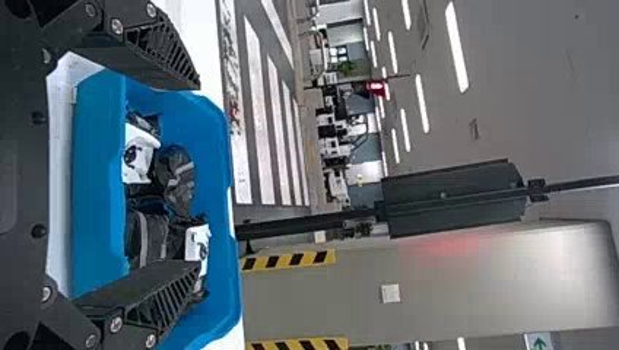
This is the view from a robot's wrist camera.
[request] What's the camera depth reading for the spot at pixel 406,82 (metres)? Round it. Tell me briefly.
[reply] 7.2 metres from the camera.
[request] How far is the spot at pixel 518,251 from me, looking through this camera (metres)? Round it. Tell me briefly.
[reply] About 2.2 metres from the camera.
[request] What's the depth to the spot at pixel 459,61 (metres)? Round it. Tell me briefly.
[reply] Roughly 4.4 metres.
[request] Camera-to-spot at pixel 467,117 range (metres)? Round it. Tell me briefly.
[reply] Maybe 4.5 metres.
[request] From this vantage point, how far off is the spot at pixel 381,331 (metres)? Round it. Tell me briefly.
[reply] I'd estimate 2.3 metres.
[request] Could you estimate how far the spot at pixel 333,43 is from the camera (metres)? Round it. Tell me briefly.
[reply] It's roughly 7.7 metres from the lens.
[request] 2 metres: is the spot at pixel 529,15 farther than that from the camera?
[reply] Yes
